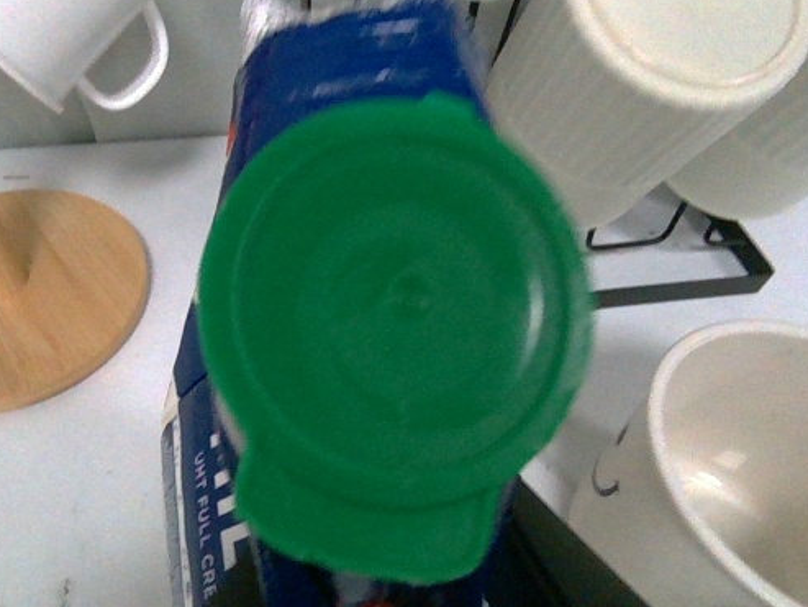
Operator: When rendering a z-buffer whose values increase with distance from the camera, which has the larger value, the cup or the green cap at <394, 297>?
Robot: the cup
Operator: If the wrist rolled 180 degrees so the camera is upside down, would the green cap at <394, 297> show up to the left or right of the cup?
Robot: right
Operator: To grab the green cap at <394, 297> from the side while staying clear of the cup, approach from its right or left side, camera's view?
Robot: left
